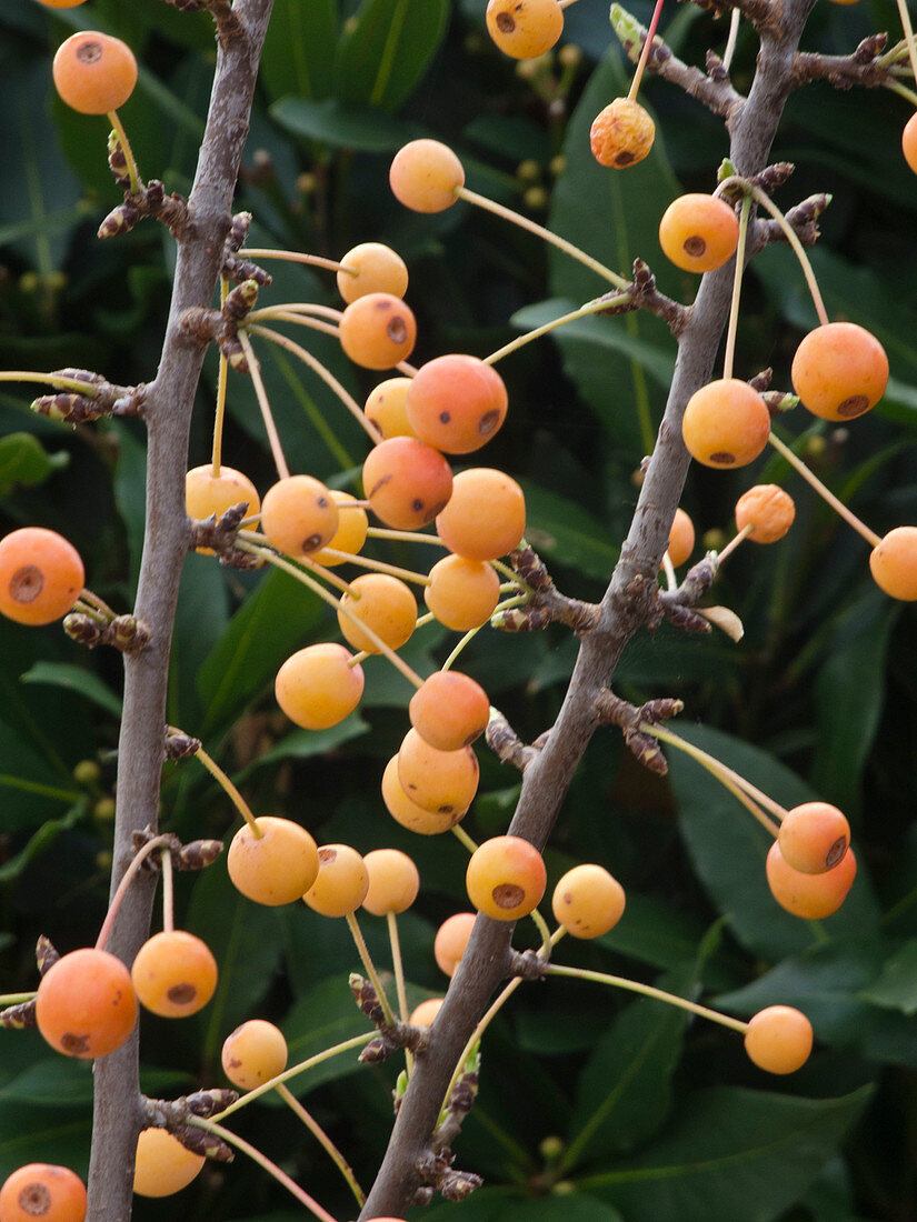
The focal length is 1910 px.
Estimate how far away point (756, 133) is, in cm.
22.4
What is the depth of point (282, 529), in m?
0.196
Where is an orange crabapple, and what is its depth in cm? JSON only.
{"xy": [86, 1003], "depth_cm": 18.6}
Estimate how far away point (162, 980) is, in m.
0.192
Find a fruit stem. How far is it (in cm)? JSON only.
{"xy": [647, 992], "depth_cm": 23.3}
